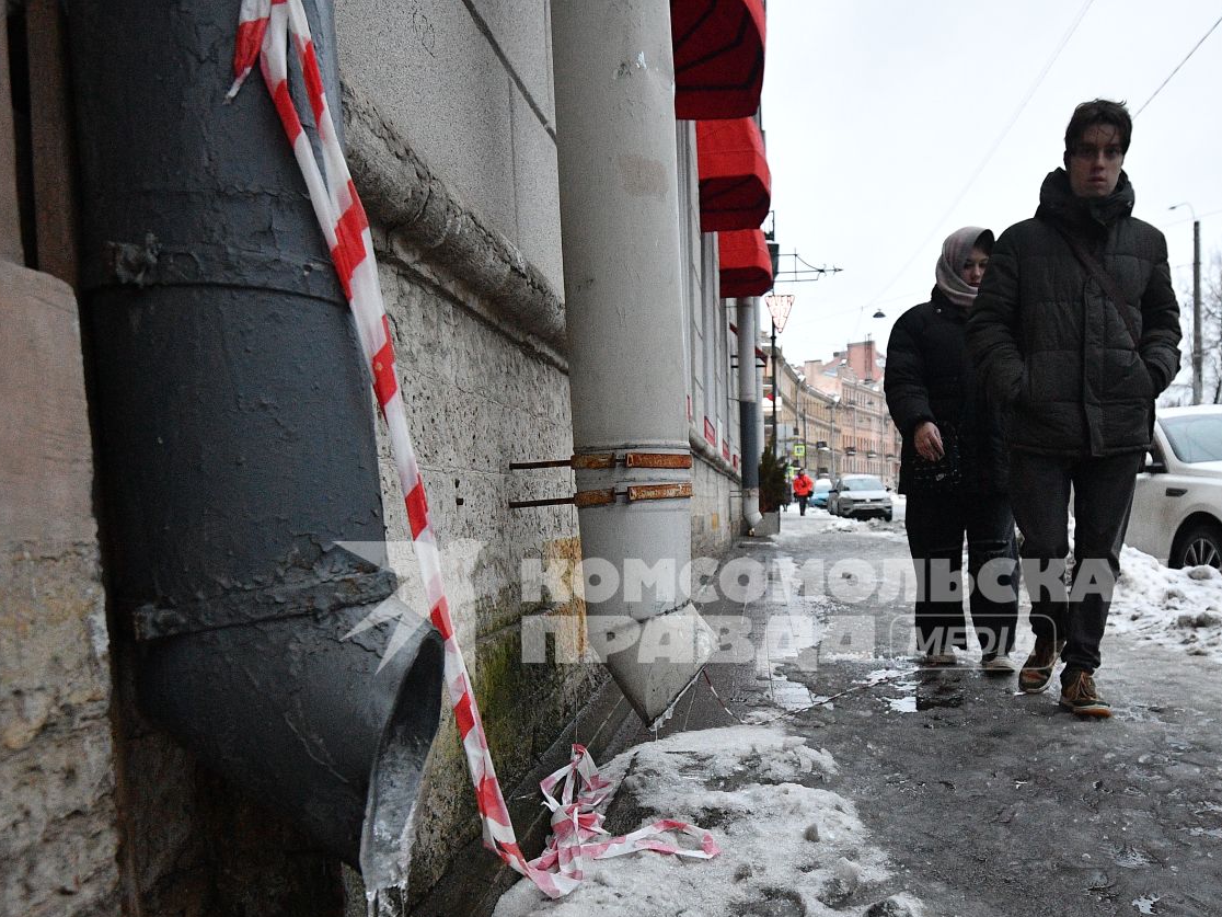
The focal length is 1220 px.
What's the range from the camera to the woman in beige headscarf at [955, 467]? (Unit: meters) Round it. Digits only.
4.60
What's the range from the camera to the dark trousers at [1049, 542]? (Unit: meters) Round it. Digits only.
4.14
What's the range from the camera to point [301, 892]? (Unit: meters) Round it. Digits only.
2.09
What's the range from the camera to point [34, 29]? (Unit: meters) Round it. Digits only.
1.74
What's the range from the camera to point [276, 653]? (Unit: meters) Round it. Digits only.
1.82
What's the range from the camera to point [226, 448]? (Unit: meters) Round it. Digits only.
1.80
